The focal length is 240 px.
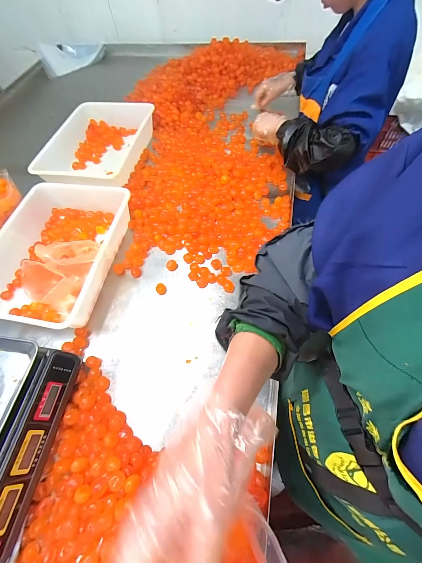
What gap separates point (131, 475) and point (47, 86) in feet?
5.368

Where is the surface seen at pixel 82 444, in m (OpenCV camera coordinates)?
(-0.247, 0.312, 0.466)

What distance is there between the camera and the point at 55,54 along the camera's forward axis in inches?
49.66

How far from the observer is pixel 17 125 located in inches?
43.17

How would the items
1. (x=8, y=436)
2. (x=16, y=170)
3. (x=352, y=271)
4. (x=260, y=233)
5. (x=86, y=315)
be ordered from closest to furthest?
1. (x=352, y=271)
2. (x=8, y=436)
3. (x=86, y=315)
4. (x=260, y=233)
5. (x=16, y=170)

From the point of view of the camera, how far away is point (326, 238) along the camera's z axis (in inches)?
10.78

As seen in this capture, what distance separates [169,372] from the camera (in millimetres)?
540

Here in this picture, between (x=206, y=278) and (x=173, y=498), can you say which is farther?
(x=206, y=278)

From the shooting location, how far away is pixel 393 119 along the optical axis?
1221 millimetres

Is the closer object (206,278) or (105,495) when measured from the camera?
(105,495)

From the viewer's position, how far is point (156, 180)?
0.825 m

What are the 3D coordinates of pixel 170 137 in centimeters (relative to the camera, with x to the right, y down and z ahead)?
(-15.5, -55.1, 93.6)

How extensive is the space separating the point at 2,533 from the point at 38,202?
0.746 meters

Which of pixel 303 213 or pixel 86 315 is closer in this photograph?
pixel 86 315

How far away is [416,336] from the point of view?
18.5 cm

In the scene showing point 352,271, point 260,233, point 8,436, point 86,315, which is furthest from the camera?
point 260,233

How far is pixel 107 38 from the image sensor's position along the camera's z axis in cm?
163.7

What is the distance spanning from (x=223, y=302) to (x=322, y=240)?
361 mm

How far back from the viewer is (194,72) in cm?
105.5

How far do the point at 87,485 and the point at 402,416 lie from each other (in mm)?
508

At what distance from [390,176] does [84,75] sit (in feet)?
5.521

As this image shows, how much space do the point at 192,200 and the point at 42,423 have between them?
65.1cm

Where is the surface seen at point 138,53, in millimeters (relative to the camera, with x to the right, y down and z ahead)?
(-379, -1190, 1272)
